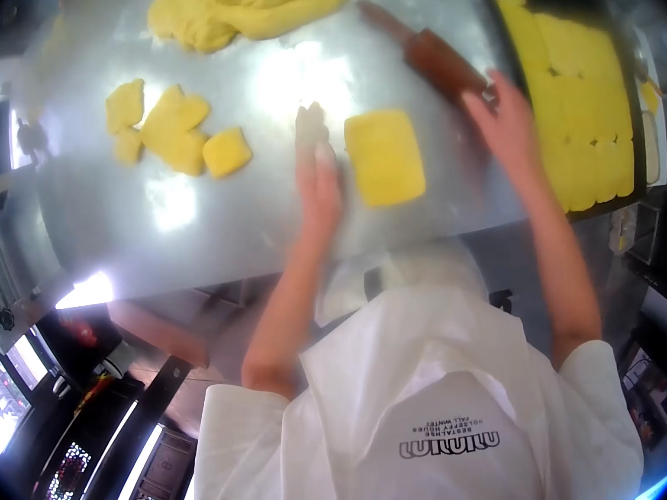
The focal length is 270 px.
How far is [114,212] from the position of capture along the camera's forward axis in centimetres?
44.7

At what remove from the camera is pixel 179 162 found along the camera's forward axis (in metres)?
0.389

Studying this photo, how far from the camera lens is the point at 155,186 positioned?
1.340ft

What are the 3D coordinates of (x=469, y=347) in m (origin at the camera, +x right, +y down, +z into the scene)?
(0.126, 0.092, 0.212)

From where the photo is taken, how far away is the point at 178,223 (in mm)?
456

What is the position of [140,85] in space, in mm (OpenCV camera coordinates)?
(-373, -309, 333)

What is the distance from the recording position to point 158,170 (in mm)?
394

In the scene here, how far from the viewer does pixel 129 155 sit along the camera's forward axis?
1.244ft

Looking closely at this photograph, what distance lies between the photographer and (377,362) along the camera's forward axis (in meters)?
0.217

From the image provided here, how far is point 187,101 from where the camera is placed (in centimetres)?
35.0

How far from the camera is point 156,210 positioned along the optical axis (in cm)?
43.8
